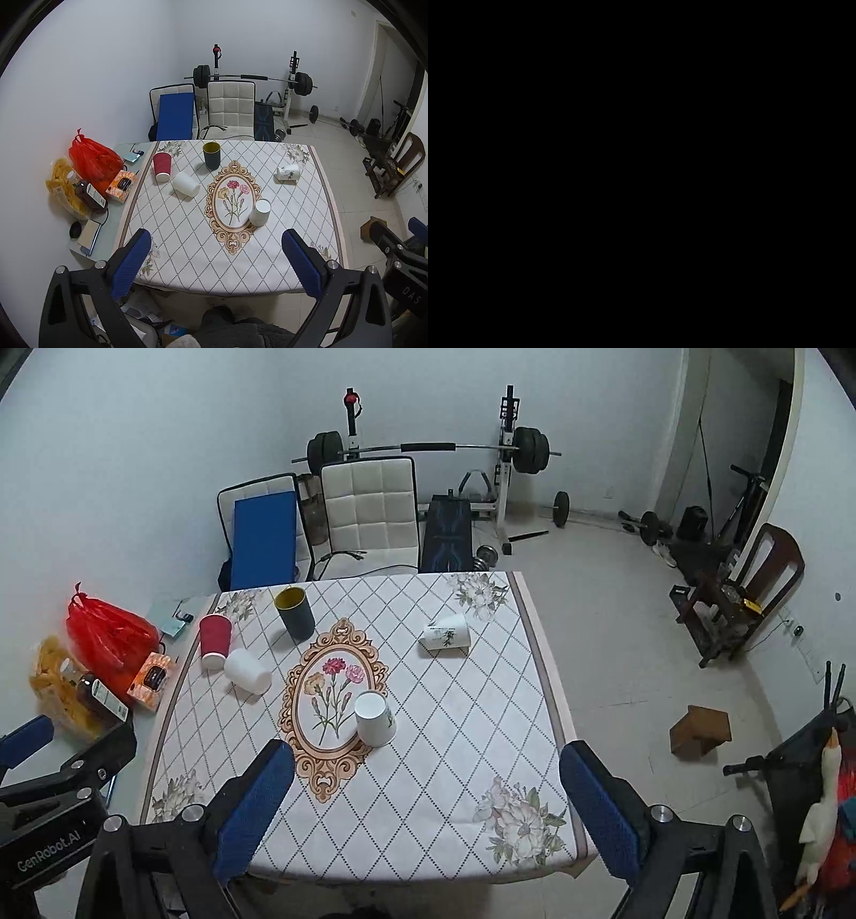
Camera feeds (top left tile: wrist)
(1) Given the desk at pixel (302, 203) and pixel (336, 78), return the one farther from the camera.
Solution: Pixel (336, 78), it's more distant.
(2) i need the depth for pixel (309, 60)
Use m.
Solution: I'd estimate 1.554 m.
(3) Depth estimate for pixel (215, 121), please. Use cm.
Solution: Maybe 139.0 cm.
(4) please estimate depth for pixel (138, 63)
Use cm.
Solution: That's 93.5 cm.
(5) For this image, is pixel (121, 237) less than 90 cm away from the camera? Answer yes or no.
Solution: yes
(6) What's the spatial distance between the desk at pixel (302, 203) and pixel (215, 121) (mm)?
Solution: It comes to 1078 mm.
